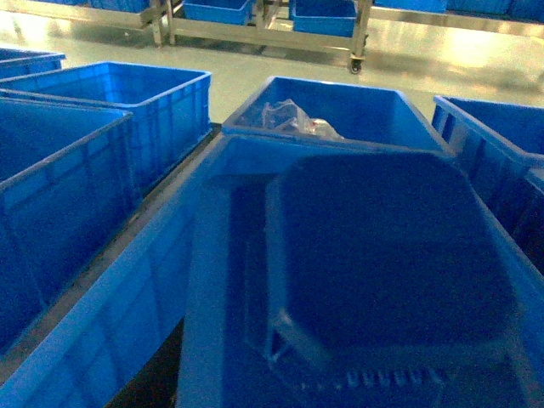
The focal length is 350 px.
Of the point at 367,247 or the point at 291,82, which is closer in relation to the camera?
the point at 367,247

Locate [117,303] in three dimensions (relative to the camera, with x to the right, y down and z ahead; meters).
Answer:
(-0.109, 0.062, 0.229)

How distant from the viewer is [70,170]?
416mm

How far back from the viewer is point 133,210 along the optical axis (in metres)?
0.587

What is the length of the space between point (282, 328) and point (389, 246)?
0.028 m

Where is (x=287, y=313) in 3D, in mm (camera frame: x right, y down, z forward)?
(1, 18, 63)

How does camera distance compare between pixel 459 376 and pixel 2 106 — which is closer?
pixel 459 376

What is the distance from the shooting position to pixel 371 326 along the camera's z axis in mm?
63

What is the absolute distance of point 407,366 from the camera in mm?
63

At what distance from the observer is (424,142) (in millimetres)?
594

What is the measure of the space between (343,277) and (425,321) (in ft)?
0.055

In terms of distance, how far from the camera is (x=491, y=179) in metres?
0.562

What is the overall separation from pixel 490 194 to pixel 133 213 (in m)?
0.597

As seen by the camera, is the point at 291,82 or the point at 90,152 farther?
the point at 291,82

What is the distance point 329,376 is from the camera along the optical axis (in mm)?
65

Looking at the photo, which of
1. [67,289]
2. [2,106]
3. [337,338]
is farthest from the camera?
[2,106]

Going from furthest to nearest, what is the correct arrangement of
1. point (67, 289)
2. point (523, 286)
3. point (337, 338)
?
point (67, 289)
point (523, 286)
point (337, 338)

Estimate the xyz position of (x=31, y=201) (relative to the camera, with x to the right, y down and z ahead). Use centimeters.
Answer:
(-26.1, -1.2, 35.9)

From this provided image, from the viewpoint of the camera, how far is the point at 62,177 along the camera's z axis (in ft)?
1.318

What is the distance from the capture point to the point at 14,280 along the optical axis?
1.150 ft

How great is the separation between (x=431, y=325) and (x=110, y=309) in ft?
0.699

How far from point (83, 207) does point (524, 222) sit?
599mm
